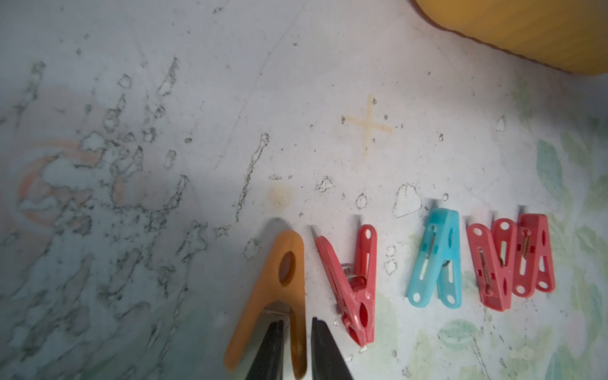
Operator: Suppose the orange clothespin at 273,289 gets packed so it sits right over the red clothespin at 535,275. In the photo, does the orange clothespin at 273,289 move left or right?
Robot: right
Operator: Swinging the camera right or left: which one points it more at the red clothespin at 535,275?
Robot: right
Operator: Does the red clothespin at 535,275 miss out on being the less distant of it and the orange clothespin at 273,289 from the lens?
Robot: yes
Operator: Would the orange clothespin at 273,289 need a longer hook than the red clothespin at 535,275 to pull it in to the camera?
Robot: no
